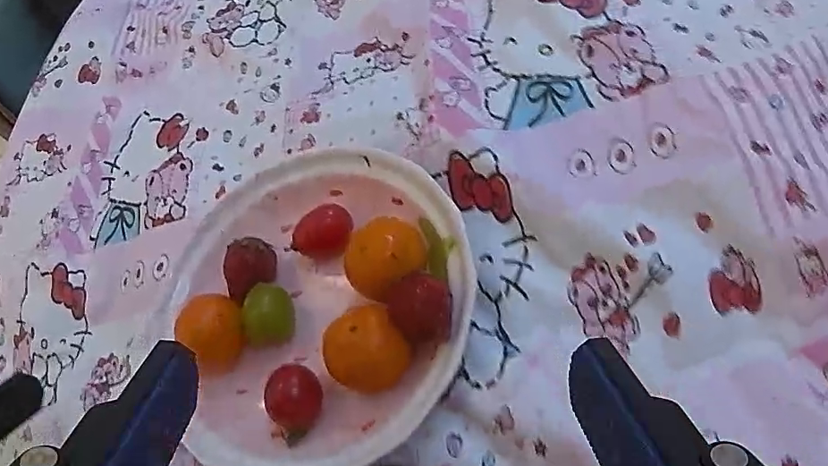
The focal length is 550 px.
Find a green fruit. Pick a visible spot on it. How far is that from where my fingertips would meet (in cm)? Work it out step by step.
Where the fingertips would meet: pixel (387, 351), depth ≈ 12.9 cm
Green fruit: pixel (268, 313), depth ≈ 29.3 cm
Forward = object depth − fingertip depth = 29.3 − 12.9 = 16.4 cm
Right of the fingertips ≈ -6.3 cm
Down from the fingertips ≈ 2.6 cm
Straight-line distance = √(forward² + right² + down²) = √(16.4² + (-6.3)² + 2.6²) = 17.8 cm
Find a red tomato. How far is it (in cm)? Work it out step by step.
Position in the image: (323, 232)
Edges: (311, 256), (335, 204)
Size in the image = √((335 − 311)² + (256 − 204)²) = 57 px
Actual size ≈ 3.3 cm
Distance = focal length × actual size ÷ size in the image = 550 × 3.3 ÷ 57 = 31.8 cm
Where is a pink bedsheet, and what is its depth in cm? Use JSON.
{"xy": [760, 90], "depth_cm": 23.3}
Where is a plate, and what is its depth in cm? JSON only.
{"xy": [233, 438], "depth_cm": 27.1}
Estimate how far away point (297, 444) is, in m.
0.262
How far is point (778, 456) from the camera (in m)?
0.154
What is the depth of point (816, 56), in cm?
22.5
